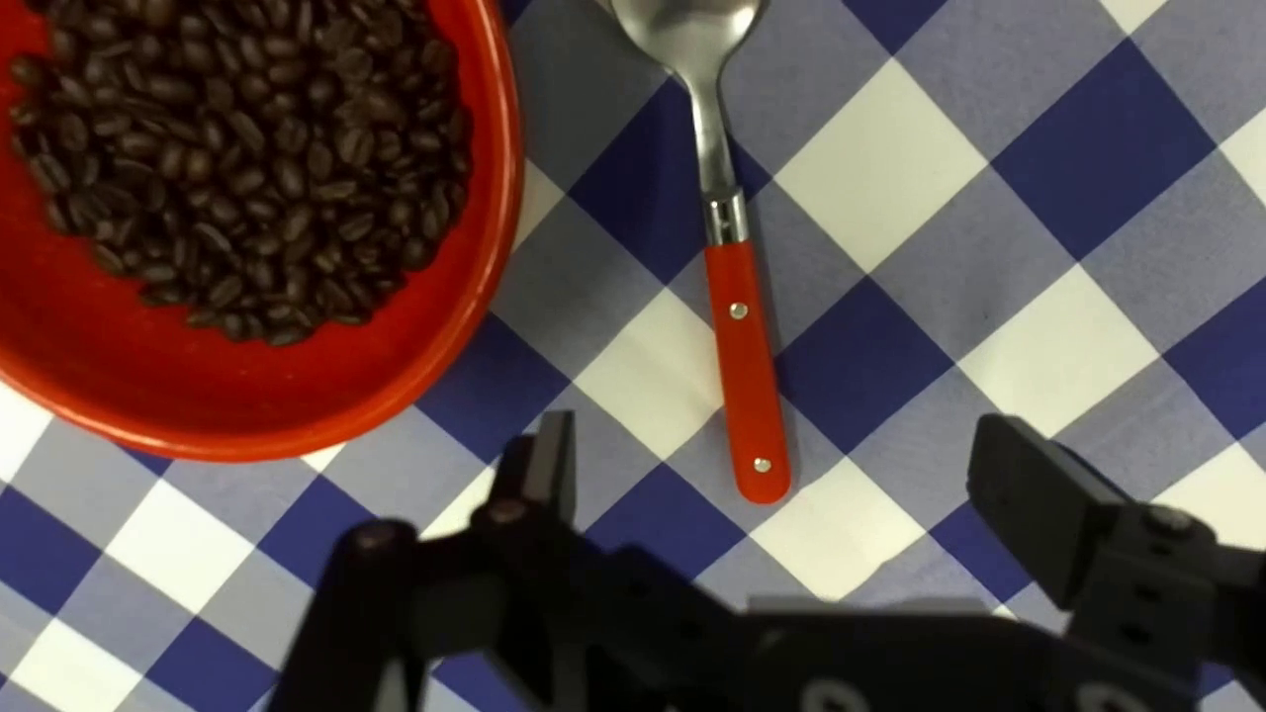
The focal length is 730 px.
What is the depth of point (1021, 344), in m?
0.215
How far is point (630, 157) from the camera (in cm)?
20.5
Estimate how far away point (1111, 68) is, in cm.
18.9
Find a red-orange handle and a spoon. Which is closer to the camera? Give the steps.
Red-orange handle: at (749, 382), depth ≈ 21.4 cm
Spoon: at (687, 31), depth ≈ 19.2 cm
Comparison: 19.2 < 21.4
Closer: spoon
